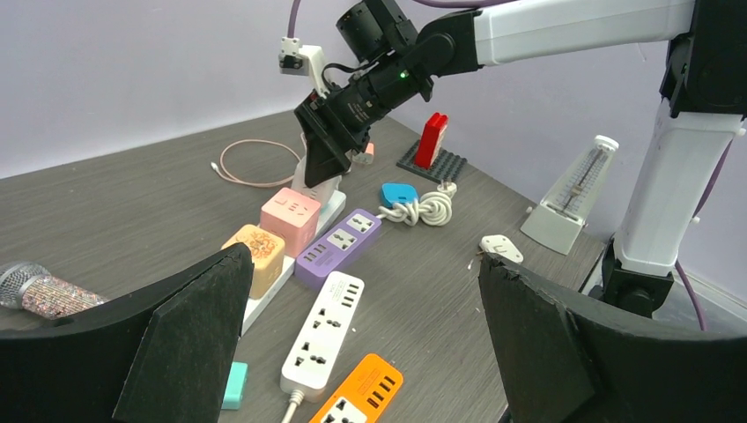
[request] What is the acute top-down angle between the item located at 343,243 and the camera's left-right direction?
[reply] approximately 57°
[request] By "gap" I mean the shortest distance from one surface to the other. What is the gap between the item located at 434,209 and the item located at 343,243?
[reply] approximately 4 centimetres
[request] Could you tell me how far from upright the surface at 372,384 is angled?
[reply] approximately 89°
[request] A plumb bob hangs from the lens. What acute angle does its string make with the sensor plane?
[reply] approximately 38°
